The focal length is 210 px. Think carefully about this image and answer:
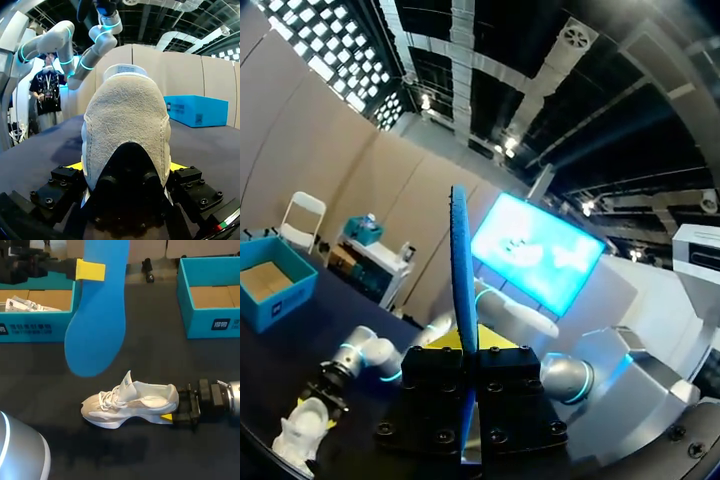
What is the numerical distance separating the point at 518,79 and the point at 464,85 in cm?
183.2

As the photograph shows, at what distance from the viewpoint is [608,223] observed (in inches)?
252.13

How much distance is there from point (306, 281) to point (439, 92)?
6.64 meters

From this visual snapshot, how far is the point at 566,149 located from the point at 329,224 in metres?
5.49

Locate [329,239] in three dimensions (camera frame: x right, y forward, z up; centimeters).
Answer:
(-207.5, 239.0, 1.9)

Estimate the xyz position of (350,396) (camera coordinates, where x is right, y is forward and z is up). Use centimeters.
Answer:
(-39.3, 42.1, -47.9)

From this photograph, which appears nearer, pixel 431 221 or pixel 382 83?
pixel 431 221

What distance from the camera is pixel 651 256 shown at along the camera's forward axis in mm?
5616

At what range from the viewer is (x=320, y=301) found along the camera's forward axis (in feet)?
2.33

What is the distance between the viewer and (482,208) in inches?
90.12

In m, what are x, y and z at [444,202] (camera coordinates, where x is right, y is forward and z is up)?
(-0.395, 2.319, 0.420)

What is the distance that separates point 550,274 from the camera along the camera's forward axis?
1.56m

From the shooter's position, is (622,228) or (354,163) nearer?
(354,163)

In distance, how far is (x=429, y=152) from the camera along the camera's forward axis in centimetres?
235.3

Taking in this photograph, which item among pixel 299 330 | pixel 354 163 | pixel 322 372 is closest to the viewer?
pixel 322 372

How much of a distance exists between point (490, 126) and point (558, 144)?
227.0cm

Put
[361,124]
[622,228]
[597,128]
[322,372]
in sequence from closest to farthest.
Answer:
[322,372] → [361,124] → [597,128] → [622,228]

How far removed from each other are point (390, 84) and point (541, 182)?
5.87 meters

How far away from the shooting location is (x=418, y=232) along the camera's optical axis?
2324 mm

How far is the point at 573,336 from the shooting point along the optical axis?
7.223ft

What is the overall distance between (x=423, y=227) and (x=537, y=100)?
11.333 ft

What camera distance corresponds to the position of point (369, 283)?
1.79m

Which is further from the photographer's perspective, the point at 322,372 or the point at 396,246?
the point at 396,246
